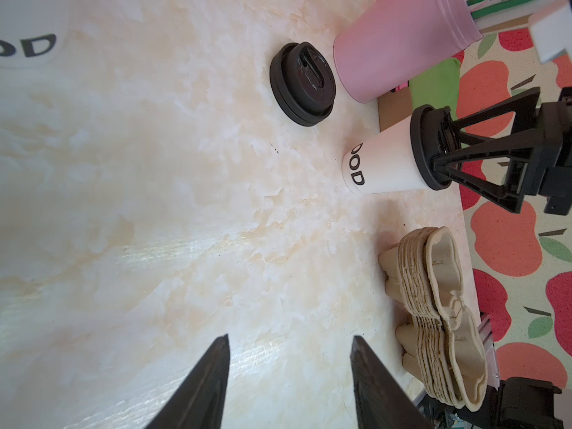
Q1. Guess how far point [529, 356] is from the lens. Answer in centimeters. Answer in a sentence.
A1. Point [529, 356] is at a depth of 59.2 centimetres.

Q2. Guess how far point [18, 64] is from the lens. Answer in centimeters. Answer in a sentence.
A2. Point [18, 64] is at a depth of 14.7 centimetres.

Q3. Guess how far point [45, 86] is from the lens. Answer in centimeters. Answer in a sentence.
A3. Point [45, 86] is at a depth of 15.6 centimetres.

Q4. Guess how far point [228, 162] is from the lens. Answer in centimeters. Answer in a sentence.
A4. Point [228, 162] is at a depth of 22.8 centimetres.

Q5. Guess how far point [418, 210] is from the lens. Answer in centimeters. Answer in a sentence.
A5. Point [418, 210] is at a depth of 46.3 centimetres.

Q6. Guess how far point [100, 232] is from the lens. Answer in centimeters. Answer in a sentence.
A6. Point [100, 232] is at a depth of 16.5 centimetres.

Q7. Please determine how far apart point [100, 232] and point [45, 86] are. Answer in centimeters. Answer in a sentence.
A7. Point [45, 86] lies at a distance from point [100, 232] of about 9.4 centimetres.

